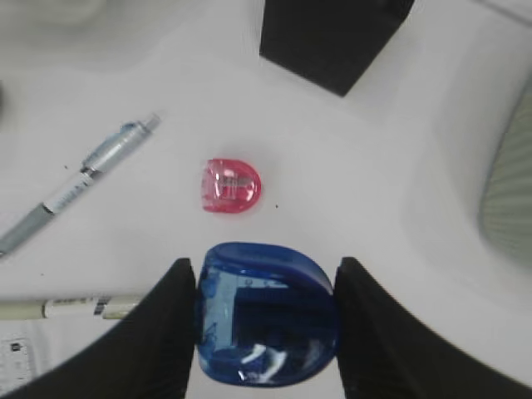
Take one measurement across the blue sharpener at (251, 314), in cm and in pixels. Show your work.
Actual size ≈ 3.5 cm
Edge pixels: (196, 314), (337, 314)
Apparent size = 337 - 196 = 141 px
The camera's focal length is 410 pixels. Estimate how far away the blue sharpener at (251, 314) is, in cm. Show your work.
Depth = focal length × actual size / apparent size = 410 × 3.5 / 141 = 10.2 cm
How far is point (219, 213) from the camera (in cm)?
29.1
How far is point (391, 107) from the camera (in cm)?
30.6
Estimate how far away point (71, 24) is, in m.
0.295
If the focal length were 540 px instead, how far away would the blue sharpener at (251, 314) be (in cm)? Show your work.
Depth = focal length × actual size / apparent size = 540 × 3.5 / 141 = 13.4 cm
